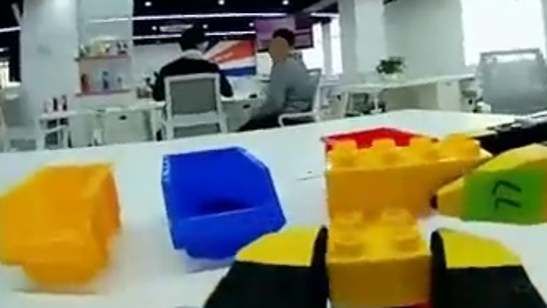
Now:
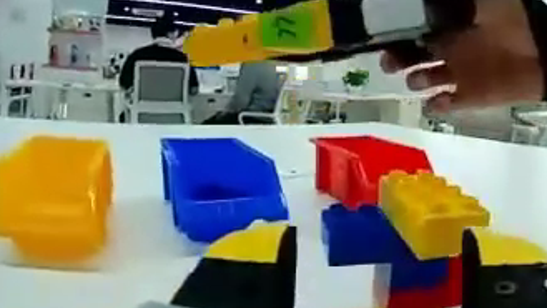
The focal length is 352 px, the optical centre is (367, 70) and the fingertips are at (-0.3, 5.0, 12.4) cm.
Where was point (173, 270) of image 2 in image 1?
[175, 288]
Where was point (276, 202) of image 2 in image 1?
[274, 210]
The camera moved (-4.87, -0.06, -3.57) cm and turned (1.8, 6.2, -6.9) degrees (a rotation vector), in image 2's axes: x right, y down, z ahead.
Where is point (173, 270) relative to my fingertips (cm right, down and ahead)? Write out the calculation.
In image 1: (175, 288)
Lens distortion: too large to triangulate
Depth ≈ 22.7 cm
Right of the camera ≈ -16.3 cm
Down from the camera ≈ 16.8 cm
Offset = (right, down, depth) - fingertips = (-16.3, 16.8, 22.7) - (-0.3, 5.0, 12.4) = (-16.0, 11.8, 10.3) cm
Would closing now pinch that exact spot? no
